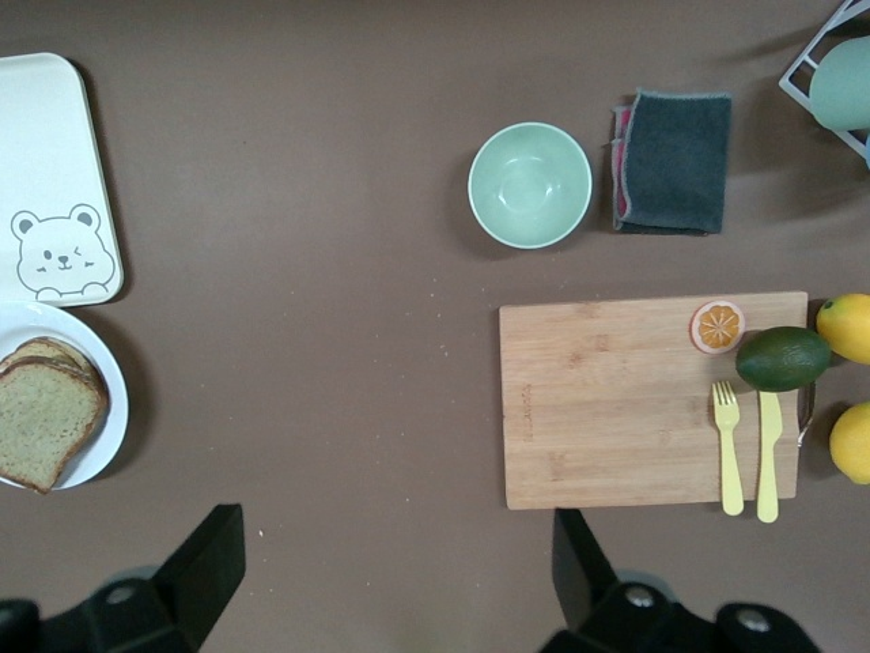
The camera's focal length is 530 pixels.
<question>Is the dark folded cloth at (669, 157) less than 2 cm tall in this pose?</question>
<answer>No.</answer>
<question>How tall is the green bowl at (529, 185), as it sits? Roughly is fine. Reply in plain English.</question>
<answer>The green bowl at (529, 185) rises 5 cm from the table.</answer>
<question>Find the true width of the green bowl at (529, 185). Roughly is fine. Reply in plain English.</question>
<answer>The real-world width of the green bowl at (529, 185) is close to 12 cm.</answer>
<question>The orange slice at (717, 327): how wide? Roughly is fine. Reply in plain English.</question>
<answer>The estimated width of the orange slice at (717, 327) is 6 cm.</answer>
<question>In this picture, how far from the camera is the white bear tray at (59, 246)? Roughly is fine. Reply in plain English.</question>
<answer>From the viewpoint of this photo, the white bear tray at (59, 246) is 60 cm away.</answer>
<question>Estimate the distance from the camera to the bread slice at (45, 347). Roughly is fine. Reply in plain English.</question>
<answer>Relative to the camera, the bread slice at (45, 347) sits at a depth of 59 cm.</answer>
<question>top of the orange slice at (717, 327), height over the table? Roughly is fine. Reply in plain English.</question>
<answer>Measured up from the table, the highest point of the orange slice at (717, 327) is at 2 cm.</answer>
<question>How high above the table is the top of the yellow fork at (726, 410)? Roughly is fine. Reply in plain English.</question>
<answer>The top of the yellow fork at (726, 410) is 2 cm above the table.</answer>
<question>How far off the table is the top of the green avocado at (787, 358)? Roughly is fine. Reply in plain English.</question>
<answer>Measured up from the table, the highest point of the green avocado at (787, 358) is at 7 cm.</answer>
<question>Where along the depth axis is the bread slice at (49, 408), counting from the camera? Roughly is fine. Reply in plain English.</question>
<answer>The depth of the bread slice at (49, 408) is 58 cm.</answer>
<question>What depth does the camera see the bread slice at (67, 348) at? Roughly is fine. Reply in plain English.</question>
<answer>The depth at the bread slice at (67, 348) is 59 cm.</answer>
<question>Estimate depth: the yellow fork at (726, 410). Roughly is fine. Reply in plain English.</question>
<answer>In this image, the depth of the yellow fork at (726, 410) is roughly 57 cm.</answer>
